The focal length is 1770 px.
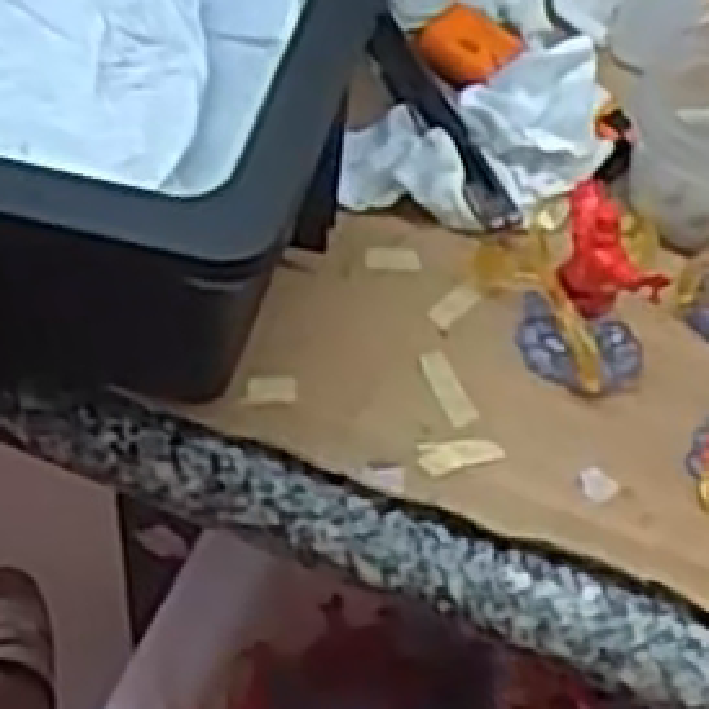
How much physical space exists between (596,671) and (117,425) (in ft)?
0.499

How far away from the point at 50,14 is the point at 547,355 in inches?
8.14

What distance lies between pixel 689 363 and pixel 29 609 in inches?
28.53

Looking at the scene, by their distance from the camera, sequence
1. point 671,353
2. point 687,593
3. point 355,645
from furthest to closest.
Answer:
point 355,645
point 671,353
point 687,593

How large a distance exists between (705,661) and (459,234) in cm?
15.5

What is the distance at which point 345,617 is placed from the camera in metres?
0.751

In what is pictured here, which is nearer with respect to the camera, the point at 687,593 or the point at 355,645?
the point at 687,593

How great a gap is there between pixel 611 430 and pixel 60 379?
0.159 metres

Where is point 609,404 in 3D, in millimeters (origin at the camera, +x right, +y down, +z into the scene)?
(72, 14, 504)

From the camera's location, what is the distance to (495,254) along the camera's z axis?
53.6 centimetres

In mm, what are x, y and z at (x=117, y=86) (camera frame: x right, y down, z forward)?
(-76, -86, 570)

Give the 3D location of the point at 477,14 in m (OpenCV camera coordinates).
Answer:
(0.042, -0.115, 0.603)

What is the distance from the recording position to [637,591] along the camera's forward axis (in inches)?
18.70

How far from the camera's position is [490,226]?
54.2 cm

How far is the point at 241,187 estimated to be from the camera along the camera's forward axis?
0.421 metres

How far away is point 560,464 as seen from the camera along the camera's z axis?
0.491m

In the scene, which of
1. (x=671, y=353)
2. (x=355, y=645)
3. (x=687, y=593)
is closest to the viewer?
(x=687, y=593)

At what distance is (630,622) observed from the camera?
0.471 metres

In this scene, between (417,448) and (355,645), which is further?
(355,645)

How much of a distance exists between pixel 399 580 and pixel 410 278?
0.097 metres

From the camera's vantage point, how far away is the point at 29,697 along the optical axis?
3.589ft

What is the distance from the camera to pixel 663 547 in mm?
479
